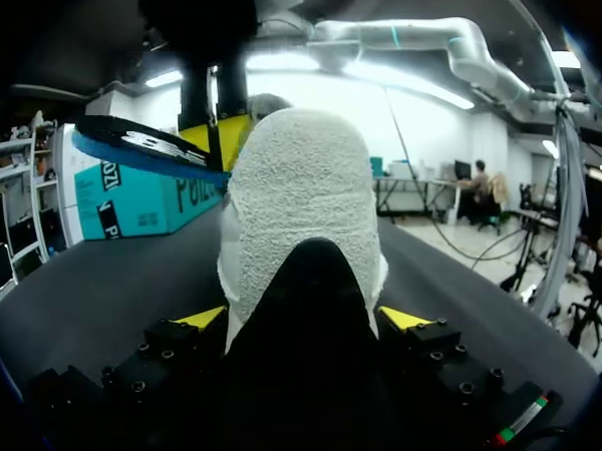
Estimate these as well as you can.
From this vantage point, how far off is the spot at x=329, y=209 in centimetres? roughly 8.6 cm
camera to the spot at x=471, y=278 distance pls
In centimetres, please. roughly 16.3 cm
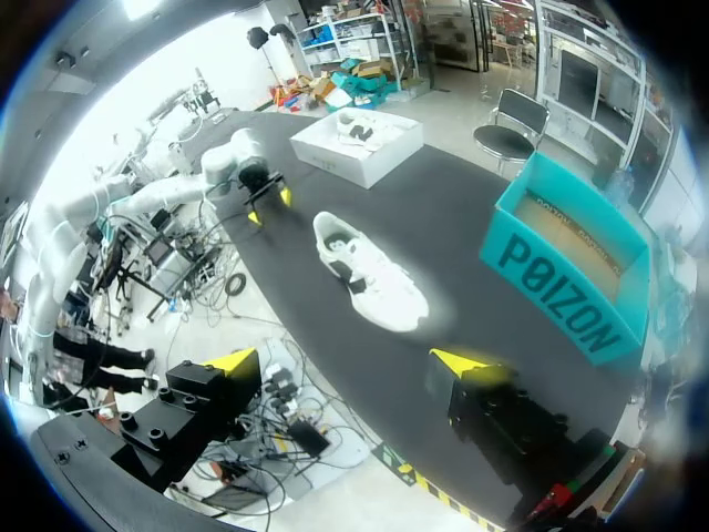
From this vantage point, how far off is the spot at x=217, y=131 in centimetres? roughly 159.9 cm
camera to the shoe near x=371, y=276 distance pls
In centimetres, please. roughly 40.7 cm
